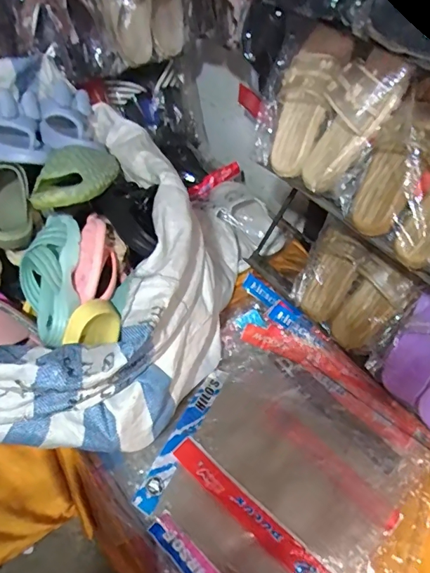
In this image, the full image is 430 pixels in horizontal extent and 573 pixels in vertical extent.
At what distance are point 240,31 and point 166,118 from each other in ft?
1.189

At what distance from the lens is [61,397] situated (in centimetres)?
58.5

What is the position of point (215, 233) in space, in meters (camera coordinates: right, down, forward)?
(0.001, -0.121, 0.987)

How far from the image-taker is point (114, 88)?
3.484ft

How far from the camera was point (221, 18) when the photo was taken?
941mm

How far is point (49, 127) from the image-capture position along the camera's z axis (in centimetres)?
83.2

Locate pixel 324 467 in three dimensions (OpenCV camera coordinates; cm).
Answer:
(18.5, 30.7, 73.2)

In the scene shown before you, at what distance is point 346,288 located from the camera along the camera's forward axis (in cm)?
80.2

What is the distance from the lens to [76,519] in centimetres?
128.2

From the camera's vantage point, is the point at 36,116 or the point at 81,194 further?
the point at 36,116

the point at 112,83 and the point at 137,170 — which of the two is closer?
the point at 137,170

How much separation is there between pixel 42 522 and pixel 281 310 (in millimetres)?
883

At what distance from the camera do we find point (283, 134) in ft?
2.390

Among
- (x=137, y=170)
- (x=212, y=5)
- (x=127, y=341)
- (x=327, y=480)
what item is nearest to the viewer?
(x=127, y=341)

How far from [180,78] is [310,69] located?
2.089 ft

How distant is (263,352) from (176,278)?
30.0 centimetres

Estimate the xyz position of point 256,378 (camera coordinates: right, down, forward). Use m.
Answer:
(0.079, 0.176, 0.827)

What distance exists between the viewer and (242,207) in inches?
43.69

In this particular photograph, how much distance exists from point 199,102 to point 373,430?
1051 mm

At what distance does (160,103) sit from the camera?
1.169m

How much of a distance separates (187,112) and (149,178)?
563 millimetres

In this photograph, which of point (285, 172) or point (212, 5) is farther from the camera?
point (212, 5)

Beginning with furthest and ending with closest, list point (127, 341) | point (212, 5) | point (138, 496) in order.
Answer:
1. point (212, 5)
2. point (138, 496)
3. point (127, 341)
